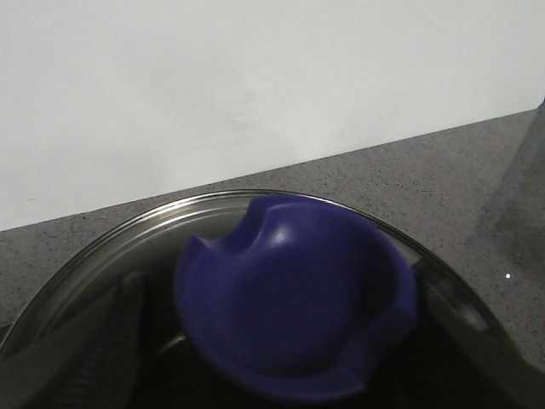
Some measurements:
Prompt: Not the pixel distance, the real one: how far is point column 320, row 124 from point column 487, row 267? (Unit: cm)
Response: approximately 21.3 cm

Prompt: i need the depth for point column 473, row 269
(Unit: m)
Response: approximately 0.378 m

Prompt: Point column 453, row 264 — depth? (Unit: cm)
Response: approximately 38.0 cm

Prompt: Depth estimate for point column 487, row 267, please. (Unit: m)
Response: approximately 0.382 m

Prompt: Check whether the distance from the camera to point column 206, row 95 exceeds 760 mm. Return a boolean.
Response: false

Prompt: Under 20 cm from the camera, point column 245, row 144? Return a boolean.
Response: false

